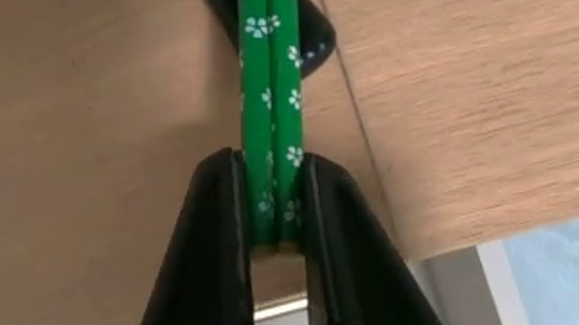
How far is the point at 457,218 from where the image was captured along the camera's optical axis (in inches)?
6.02

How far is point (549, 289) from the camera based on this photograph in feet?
2.86

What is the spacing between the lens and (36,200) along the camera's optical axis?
0.15 m

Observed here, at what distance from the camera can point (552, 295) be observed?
2.862 feet

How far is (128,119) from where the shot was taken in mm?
158

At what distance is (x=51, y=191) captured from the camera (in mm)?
155

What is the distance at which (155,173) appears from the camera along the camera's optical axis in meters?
0.16

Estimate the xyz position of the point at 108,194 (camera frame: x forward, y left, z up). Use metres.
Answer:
(0.155, 0.049, -0.009)

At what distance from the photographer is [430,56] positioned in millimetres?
160

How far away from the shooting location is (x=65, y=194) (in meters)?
0.15

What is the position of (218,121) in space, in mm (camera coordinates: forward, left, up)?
(160, 20, 11)

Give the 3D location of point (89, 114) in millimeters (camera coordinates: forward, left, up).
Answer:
(158, 55, 13)
